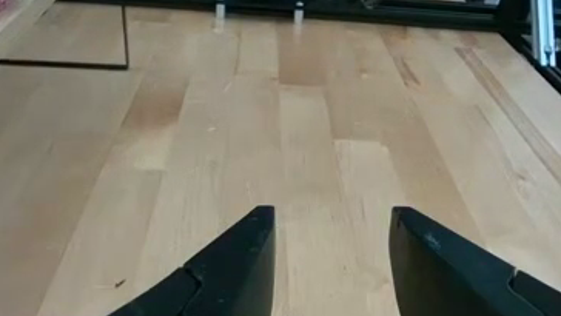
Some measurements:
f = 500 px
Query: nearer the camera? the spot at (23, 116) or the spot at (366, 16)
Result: the spot at (23, 116)
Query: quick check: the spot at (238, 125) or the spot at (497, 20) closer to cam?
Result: the spot at (238, 125)
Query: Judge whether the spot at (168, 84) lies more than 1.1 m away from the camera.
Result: nope
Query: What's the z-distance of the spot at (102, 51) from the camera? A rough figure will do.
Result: 0.56 m
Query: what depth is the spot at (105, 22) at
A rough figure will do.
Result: 0.63 m
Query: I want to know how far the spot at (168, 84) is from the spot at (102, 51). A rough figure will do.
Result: 0.11 m
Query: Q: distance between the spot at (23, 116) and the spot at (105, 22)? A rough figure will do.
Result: 0.23 m
